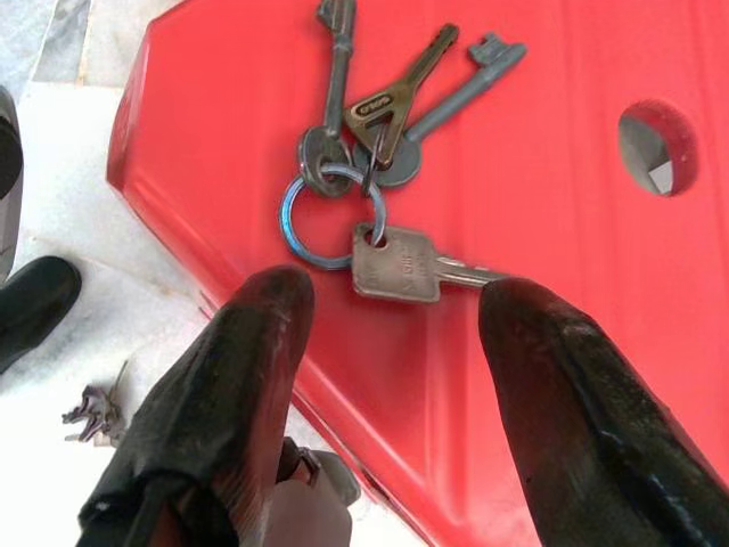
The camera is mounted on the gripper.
Prompt: Give me the depth of the keys at pixel column 371, row 182. Measure in centimeters.
Response: ~12.2 cm.

Prompt: Depth estimate for point column 710, row 104, please. Measure in centimeters.
Response: ~16.3 cm.

Prompt: How far back from the lens is point column 484, row 311, in centimeters?
Response: ~10.6 cm.

Prompt: How far from the camera would you say point column 447, row 501 is, in centimeters?
Response: ~11.3 cm.

Prompt: What's the distance from my viewpoint to point column 322, row 344, in centimeters?
Response: ~11.7 cm.

Prompt: I want to know how far point column 447, row 501 is from the keys at pixel column 371, row 182. Measure in centimeters.
Response: ~8.3 cm.

Prompt: How far off is point column 21, row 438 from whoever took this picture, in centimeters?
Response: ~50.0 cm.

